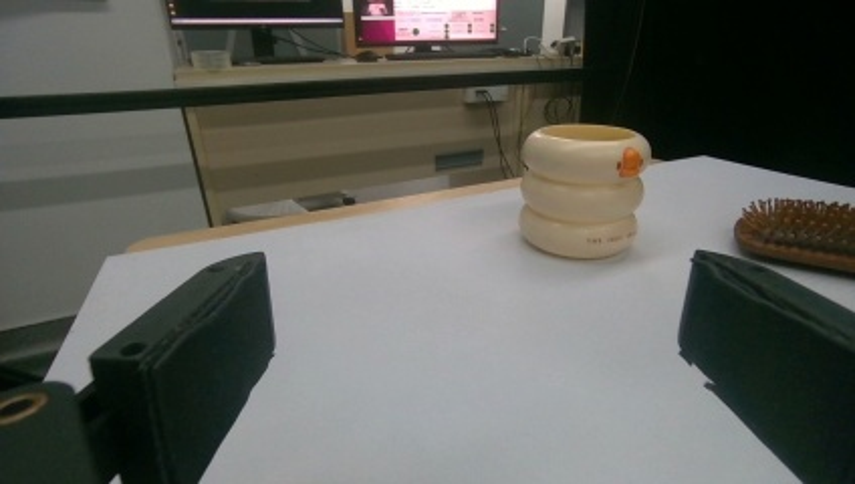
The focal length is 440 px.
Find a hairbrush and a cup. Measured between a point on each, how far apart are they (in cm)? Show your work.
Hairbrush: at (797, 230), depth ≈ 35.5 cm
Cup: at (583, 192), depth ≈ 34.6 cm
Offset in the image plane ≈ 18.2 cm
Depth offset = 35.5 - 34.6 = 0.9 cm
Straight-line distance = sqrt(offset in the image plane^2 + depth offset^2) = sqrt(18.2^2 + 0.9^2) = 18.2 cm
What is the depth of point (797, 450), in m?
0.068
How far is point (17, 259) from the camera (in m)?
1.207
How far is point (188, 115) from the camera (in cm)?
127.6
